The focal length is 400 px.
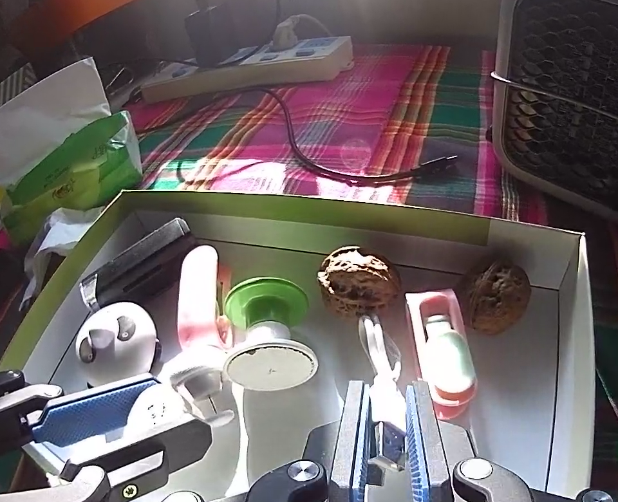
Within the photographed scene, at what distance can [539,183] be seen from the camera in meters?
0.181

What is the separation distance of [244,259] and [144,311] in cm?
5.7

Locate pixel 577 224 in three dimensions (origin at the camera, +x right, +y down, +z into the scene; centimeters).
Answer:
(13.7, -1.7, 17.1)

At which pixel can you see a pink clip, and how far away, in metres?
(443, 351), 0.119 metres

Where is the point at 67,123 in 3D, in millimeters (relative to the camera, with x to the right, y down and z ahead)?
(-207, -110, 277)

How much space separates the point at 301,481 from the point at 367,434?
0.028 meters

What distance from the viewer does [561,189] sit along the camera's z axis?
17.0cm

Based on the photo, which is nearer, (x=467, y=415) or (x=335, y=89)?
(x=467, y=415)

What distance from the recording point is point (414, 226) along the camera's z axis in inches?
6.13

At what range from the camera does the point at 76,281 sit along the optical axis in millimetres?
195

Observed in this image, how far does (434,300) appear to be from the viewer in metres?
0.135

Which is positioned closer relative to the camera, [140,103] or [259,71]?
[259,71]

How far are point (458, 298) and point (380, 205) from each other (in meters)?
0.048

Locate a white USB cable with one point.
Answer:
[383, 371]

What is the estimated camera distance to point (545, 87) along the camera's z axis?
150 mm

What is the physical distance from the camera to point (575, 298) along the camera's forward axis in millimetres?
118

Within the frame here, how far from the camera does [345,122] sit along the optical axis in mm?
286

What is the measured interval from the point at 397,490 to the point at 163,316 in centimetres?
13.5

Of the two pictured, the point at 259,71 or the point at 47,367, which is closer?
the point at 47,367
